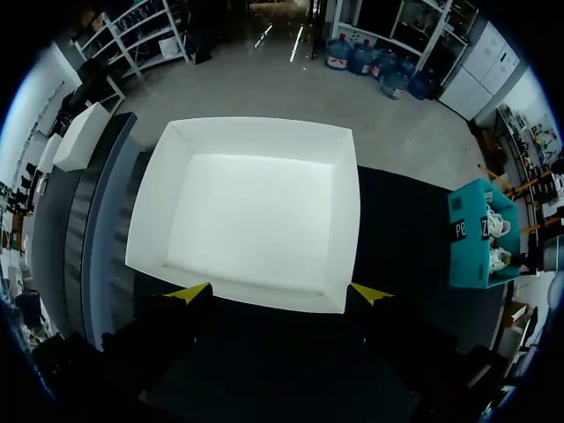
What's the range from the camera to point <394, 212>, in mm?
Roughly 406 mm.

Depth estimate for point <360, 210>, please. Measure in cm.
The depth is 40.9 cm.

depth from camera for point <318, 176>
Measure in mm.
Around 423 mm.

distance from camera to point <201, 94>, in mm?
Roughly 1559 mm from the viewpoint.

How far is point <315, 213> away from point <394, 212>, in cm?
Best guess: 20.8 cm.

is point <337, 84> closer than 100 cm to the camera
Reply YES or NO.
NO

